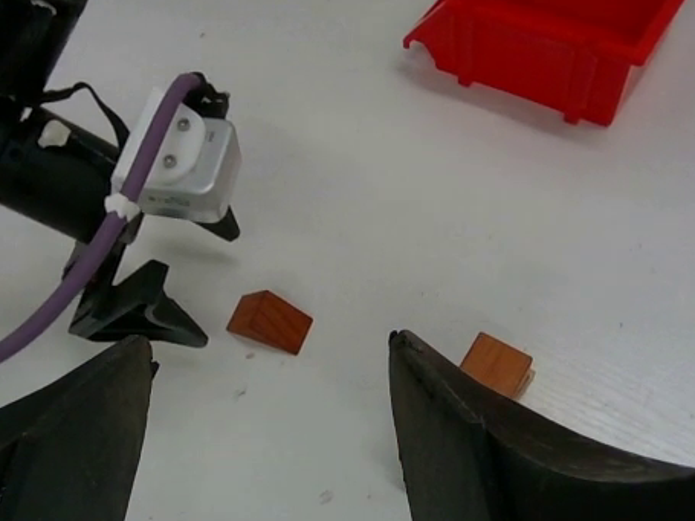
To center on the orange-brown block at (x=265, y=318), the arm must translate left.
